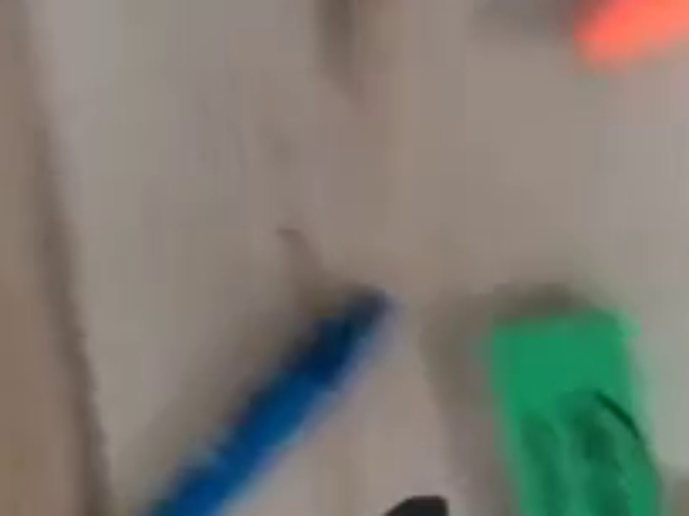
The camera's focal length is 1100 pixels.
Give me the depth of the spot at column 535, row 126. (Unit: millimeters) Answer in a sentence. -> Judging by eye, the spot at column 535, row 126 is 145 millimetres from the camera.
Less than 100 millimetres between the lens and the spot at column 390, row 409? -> no
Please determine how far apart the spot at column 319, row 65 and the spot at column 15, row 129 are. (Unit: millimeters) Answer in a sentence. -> The 3D distance between the spot at column 319, row 65 and the spot at column 15, row 129 comes to 42 millimetres.
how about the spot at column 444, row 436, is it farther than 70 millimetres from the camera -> yes
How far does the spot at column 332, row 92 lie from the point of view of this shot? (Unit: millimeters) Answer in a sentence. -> Along the camera's viewing axis, the spot at column 332, row 92 is 149 millimetres out.
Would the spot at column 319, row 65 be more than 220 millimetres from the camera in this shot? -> no
